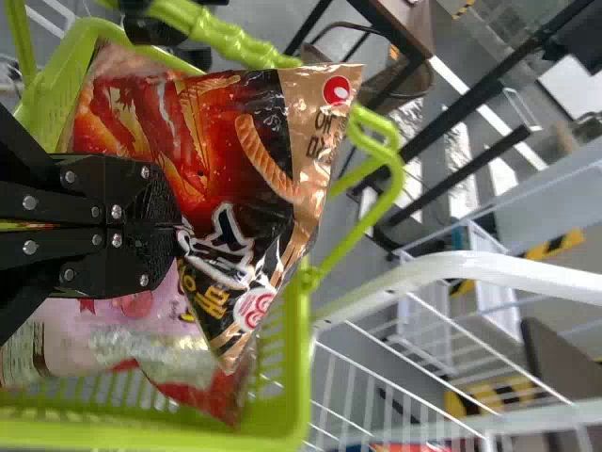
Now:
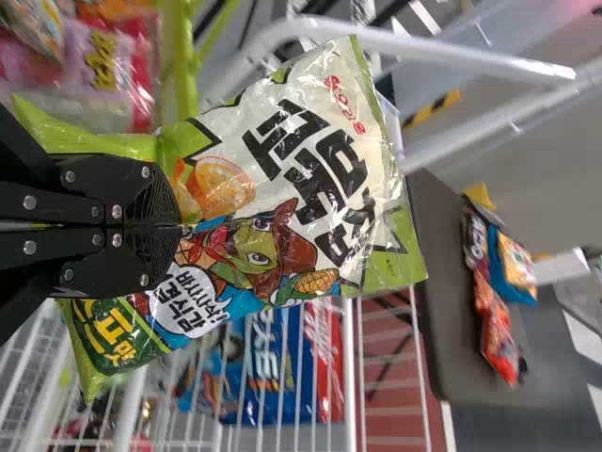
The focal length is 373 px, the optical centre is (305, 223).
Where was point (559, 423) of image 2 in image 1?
out of view
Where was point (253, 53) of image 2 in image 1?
[397, 286]
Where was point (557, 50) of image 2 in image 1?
out of view
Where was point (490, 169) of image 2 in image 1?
out of view
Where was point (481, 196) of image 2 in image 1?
out of view
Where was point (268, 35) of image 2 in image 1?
[421, 271]
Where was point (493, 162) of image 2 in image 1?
out of view
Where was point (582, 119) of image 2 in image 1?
out of view
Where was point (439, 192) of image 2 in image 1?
[576, 364]
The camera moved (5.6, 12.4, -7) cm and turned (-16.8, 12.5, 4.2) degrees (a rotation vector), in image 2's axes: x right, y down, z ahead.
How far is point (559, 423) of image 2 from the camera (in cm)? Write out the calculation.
In image 1: out of view, so can't triangulate
Depth ≈ 343.8 cm
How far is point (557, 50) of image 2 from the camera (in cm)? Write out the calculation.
In image 1: out of view, so can't triangulate
Depth ≈ 156.0 cm
